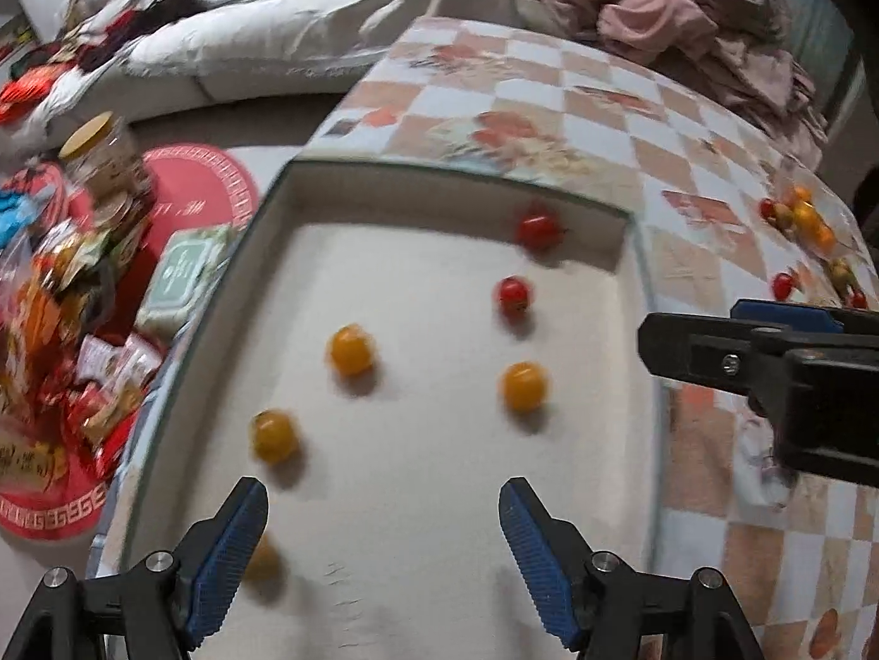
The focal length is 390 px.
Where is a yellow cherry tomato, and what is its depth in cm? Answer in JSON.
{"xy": [524, 383], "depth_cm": 15.8}
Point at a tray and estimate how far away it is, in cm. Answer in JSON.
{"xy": [401, 645], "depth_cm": 13.5}
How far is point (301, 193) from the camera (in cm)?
22.4
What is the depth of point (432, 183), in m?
0.203
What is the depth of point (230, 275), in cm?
18.0
